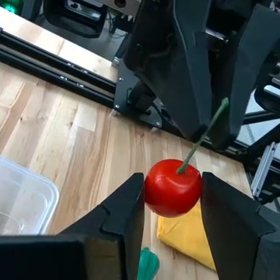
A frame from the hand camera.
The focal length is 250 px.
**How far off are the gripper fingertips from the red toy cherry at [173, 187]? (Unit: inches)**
Around 0.5 inches

